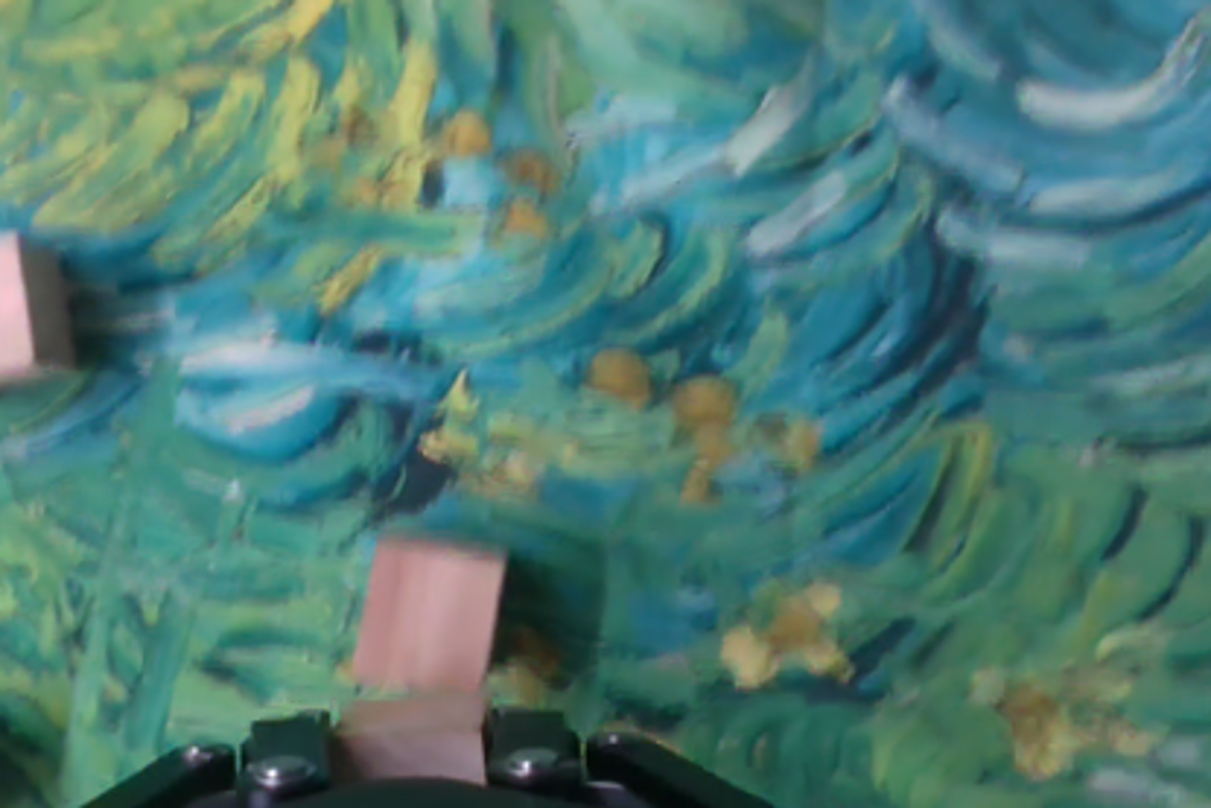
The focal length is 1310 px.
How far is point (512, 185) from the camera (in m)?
0.310
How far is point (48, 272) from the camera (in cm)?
30.8
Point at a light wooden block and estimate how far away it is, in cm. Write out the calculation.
Location: (433, 596)
Opposite edges: (363, 606), (495, 628)
Size in pixels = √((495 - 363)² + (628 - 606)²) = 134 px
Actual size ≈ 2.9 cm
Distance from the camera = focal length × actual size / size in pixels = 1310 × 2.9 / 134 = 28.4 cm
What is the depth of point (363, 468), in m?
0.314
